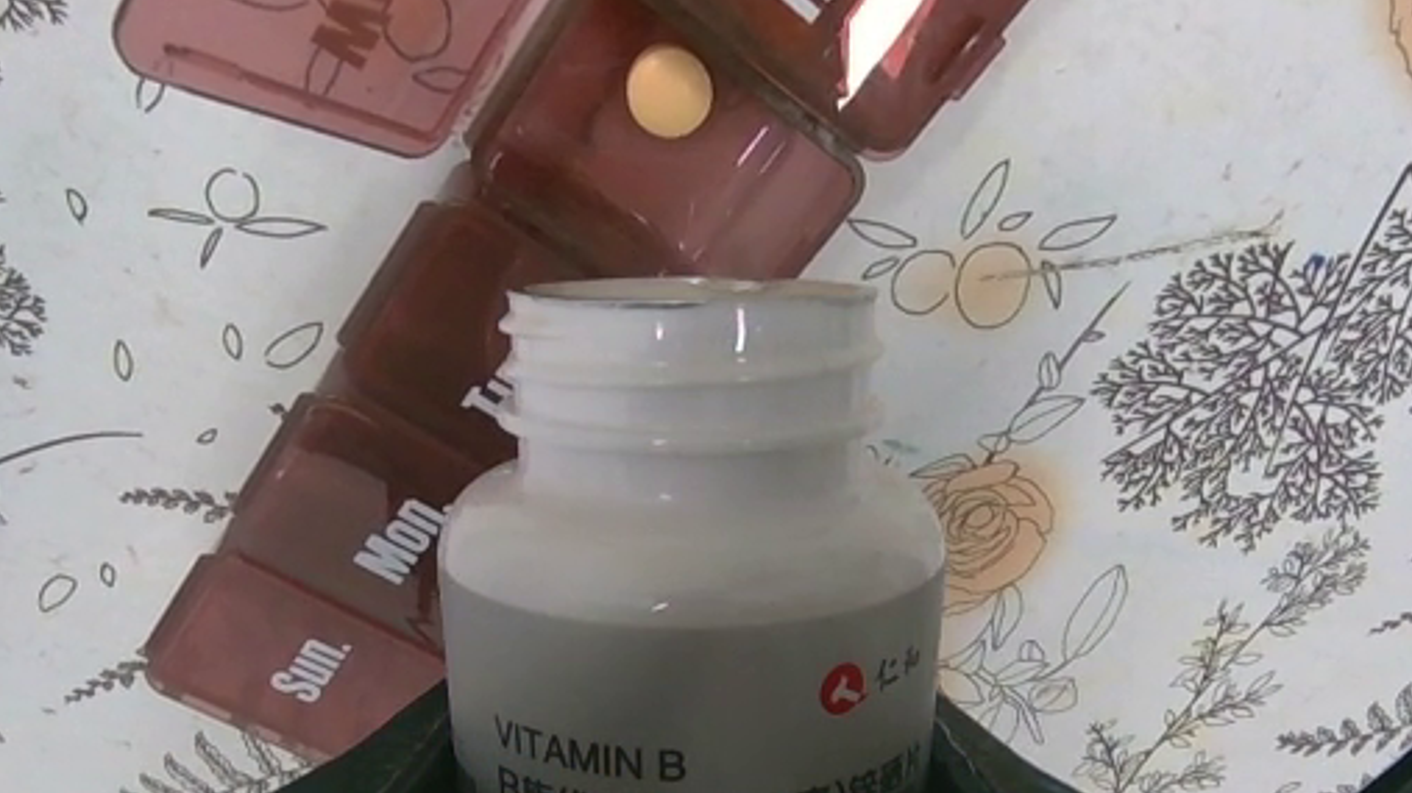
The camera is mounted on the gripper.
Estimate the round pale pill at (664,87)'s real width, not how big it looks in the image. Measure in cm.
Roughly 1.0 centimetres.

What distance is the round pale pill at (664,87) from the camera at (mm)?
Roughly 128 millimetres.

